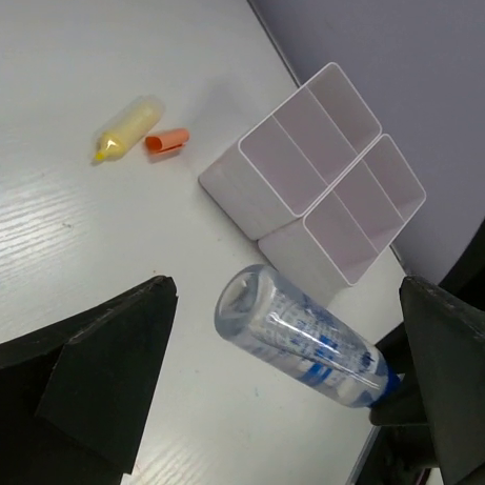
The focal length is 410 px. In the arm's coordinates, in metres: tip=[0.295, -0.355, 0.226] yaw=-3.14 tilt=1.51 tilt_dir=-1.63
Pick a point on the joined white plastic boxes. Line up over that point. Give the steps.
Joined white plastic boxes: at (239, 196)
Going straight down, the gripper lands at: (75, 388)
Offset right in the image ≈ 0.086 m
Offset up in the image ≈ 0.194 m
Image right, in the arm's axes = (cos(yaw), sin(yaw)) = (cos(-3.14), sin(-3.14)) = (-1.000, -0.002)
Image up, in the arm's axes = (-sin(yaw), cos(yaw)) = (0.002, -1.000)
Move = offset right * image right + offset up * image up = 0.086 * (-1.000, -0.002) + 0.194 * (0.002, -1.000) = (-0.086, -0.194) m
New position = tip + move = (0.295, -0.355) + (-0.086, -0.194) = (0.209, -0.549) m
Distance to move = sqrt((-0.086)^2 + (-0.194)^2) = 0.212 m
Lined up before moving (within 0.02 m)? 0.212 >= 0.02, so no
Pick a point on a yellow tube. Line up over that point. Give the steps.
Yellow tube: at (126, 129)
Going straight down, the gripper lands at: (75, 388)
Offset right in the image ≈ -0.028 m (measured in the arm's xy plane; from this camera angle, the point appears right of the landing spot)
Offset up in the image ≈ 0.215 m
Image right, in the arm's axes = (cos(yaw), sin(yaw)) = (cos(-3.14), sin(-3.14)) = (-1.000, -0.002)
Image up, in the arm's axes = (-sin(yaw), cos(yaw)) = (0.002, -1.000)
Move = offset right * image right + offset up * image up = -0.028 * (-1.000, -0.002) + 0.215 * (0.002, -1.000) = (0.028, -0.215) m
New position = tip + move = (0.295, -0.355) + (0.028, -0.215) = (0.323, -0.570) m
Distance to move = sqrt(0.028^2 + (-0.215)^2) = 0.217 m
Lined up before moving (within 0.02 m)? 0.217 >= 0.02, so no
